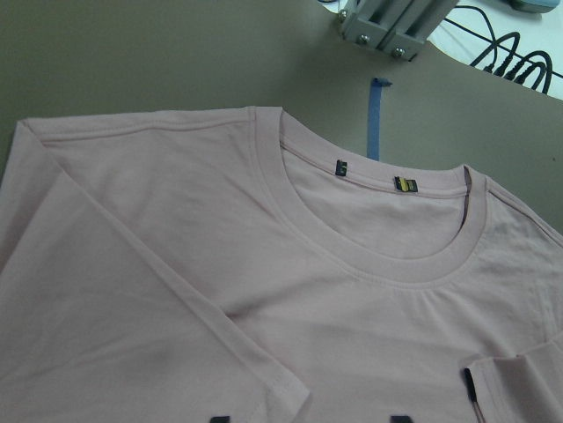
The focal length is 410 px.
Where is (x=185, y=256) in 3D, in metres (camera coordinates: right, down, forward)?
(-0.054, 0.024, 0.230)

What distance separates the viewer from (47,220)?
0.700 ft

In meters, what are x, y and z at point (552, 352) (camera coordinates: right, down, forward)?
(0.191, 0.098, 0.288)

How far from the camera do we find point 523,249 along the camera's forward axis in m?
0.314

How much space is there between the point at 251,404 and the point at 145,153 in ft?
0.503

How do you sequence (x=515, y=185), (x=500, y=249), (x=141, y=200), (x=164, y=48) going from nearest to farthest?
1. (x=141, y=200)
2. (x=164, y=48)
3. (x=500, y=249)
4. (x=515, y=185)

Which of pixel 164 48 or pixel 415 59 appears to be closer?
pixel 164 48

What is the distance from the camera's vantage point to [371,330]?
0.249 metres

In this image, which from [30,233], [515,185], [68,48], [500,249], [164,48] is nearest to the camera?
[30,233]

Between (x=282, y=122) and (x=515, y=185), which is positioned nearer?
(x=282, y=122)

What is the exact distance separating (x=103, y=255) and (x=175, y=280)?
0.040 m

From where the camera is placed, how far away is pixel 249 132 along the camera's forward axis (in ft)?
0.895

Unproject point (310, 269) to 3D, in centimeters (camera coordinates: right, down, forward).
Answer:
(1.8, 3.4, 25.1)

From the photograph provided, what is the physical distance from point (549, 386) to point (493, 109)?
0.229 meters

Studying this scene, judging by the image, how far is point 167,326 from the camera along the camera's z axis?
213 millimetres

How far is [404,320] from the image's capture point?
0.259m

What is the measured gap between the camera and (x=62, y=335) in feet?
0.645

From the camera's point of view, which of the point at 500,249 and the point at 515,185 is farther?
the point at 515,185

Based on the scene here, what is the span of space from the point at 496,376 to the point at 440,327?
0.156 feet

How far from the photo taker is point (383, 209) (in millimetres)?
285

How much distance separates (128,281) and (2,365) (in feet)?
0.213

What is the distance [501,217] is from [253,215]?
0.200 metres

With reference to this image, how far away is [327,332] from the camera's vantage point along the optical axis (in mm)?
240
